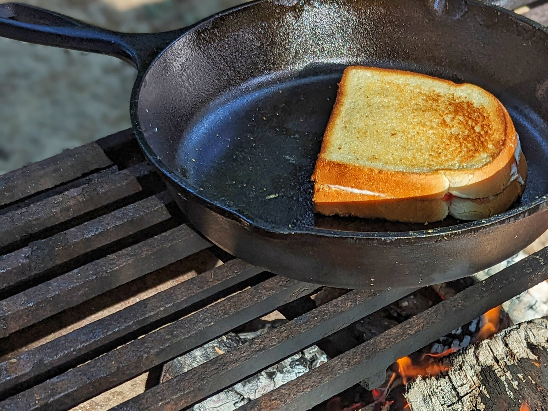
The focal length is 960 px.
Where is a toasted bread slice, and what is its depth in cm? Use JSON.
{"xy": [412, 147], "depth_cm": 61.3}
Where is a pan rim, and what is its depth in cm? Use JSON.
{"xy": [373, 236], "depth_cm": 50.0}
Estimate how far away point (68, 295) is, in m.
0.568
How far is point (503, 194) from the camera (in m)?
0.600
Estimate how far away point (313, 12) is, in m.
0.695
